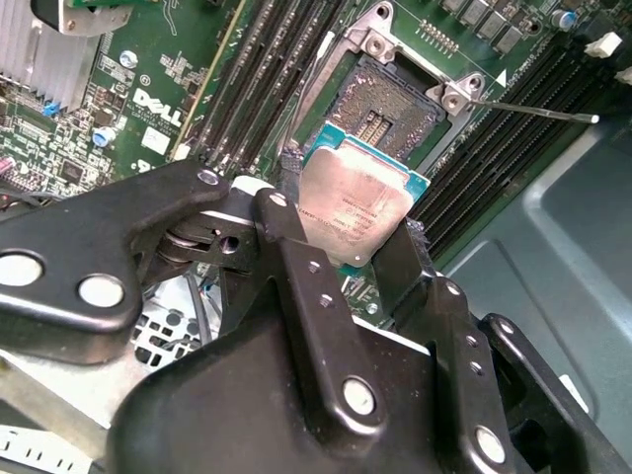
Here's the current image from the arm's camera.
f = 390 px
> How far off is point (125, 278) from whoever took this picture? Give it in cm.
Maybe 6.3 centimeters.
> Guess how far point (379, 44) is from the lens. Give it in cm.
Point (379, 44) sits about 17.8 centimeters away.
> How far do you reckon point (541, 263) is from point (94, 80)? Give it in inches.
Roughly 9.4 inches in a straight line.
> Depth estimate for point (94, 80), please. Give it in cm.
The camera is 19.8 centimeters from point (94, 80).
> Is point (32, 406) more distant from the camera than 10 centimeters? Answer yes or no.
No.
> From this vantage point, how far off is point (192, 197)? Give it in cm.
That's 9.3 centimeters.
